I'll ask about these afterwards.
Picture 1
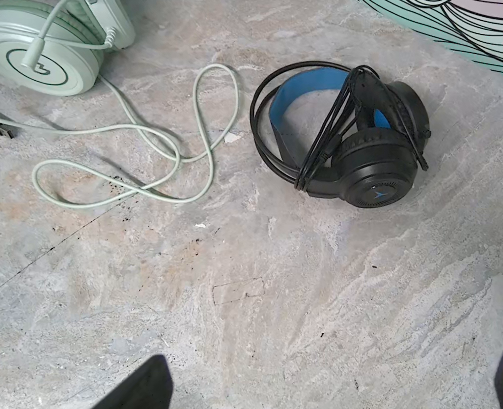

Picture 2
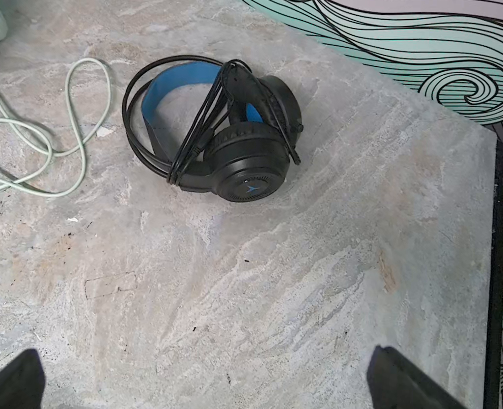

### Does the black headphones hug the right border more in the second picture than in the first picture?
No.

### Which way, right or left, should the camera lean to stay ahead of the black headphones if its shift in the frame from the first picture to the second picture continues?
Left.

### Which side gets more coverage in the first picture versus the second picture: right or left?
Left.

